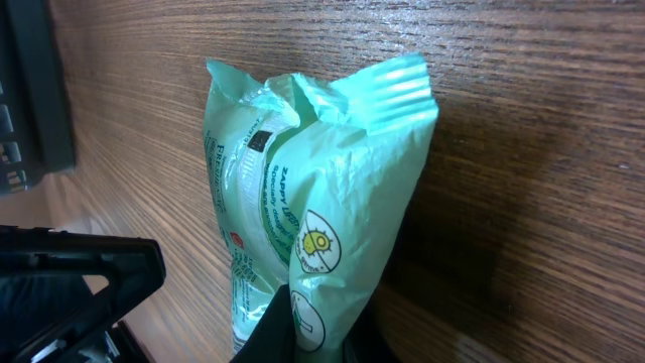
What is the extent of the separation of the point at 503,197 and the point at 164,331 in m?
0.300

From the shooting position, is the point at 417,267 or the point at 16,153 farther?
the point at 16,153

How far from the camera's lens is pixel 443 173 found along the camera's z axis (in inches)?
3.21

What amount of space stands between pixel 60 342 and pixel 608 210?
13.9 centimetres

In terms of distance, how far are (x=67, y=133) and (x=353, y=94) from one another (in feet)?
1.320

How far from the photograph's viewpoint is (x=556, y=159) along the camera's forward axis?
0.065 m

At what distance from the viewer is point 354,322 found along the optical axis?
68mm

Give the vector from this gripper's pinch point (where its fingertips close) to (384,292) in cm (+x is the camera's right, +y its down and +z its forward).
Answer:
(2.1, 0.1, 0.9)

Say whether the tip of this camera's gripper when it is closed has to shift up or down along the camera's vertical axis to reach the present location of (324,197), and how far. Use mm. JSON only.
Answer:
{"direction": "up", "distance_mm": 32}

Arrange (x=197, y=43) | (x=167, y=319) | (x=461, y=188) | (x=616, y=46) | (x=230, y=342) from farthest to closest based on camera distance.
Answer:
(x=167, y=319) > (x=230, y=342) > (x=197, y=43) > (x=461, y=188) > (x=616, y=46)

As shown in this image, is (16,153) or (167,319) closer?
(167,319)

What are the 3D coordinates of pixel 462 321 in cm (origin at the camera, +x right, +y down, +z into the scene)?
(3.8, 3.8, 8.7)

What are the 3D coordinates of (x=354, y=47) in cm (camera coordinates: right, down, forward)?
(1.0, -3.7, 9.2)

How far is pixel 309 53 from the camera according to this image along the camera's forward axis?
10.3 centimetres

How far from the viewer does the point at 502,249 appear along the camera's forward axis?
76 mm

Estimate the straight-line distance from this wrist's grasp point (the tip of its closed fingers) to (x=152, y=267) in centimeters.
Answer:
5.6

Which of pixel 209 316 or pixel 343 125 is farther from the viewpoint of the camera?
pixel 209 316

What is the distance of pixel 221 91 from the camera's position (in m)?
0.099

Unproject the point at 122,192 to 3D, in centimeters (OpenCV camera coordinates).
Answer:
(-16.5, 0.9, 27.2)

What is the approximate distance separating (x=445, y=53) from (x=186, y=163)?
146mm

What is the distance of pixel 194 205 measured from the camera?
183 millimetres

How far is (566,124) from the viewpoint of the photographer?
0.063 metres

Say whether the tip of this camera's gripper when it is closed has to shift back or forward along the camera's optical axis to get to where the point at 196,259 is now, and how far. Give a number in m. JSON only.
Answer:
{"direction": "forward", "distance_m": 0.103}

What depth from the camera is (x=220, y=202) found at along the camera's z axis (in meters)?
0.091

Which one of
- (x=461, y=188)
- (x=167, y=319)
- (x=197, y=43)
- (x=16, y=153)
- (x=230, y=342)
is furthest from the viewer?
(x=16, y=153)

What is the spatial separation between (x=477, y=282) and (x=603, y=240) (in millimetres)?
28

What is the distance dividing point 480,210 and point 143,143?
0.211 m
